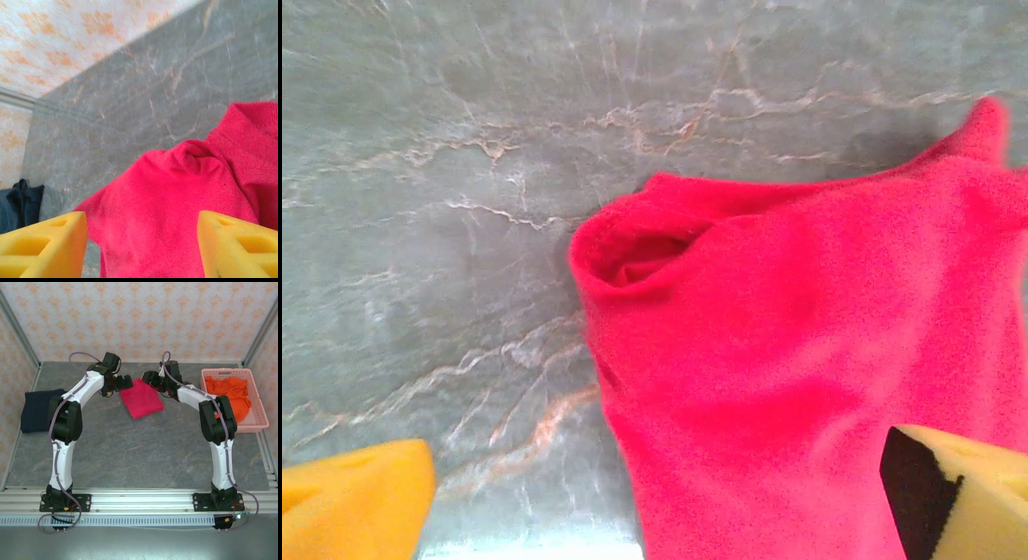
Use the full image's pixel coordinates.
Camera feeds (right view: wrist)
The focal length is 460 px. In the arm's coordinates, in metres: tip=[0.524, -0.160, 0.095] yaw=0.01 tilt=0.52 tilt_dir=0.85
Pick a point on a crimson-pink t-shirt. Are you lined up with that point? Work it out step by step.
Crimson-pink t-shirt: pixel (783, 386)
Spot straight below the gripper: (583, 364)
Error right in the picture ~ 0.055 m
Error up in the picture ~ -0.003 m
Picture right, in the arm's axes = (cos(yaw), sin(yaw)) = (cos(0.01), sin(0.01)) = (1.000, 0.010)
Picture up, in the arm's axes = (-sin(yaw), cos(yaw)) = (-0.010, 1.000)
Move = error right * picture right + error up * picture up = 0.055 * (1.000, 0.010) + (-0.003) * (-0.010, 1.000) = (0.055, -0.002) m
Target = tip + move = (0.524, -0.160) + (0.055, -0.002) = (0.579, -0.162) m
Length of the move = sqrt(0.055**2 + (-0.002)**2) = 0.055 m
Lined up (within 0.02 m)? 0.055 >= 0.02, so no
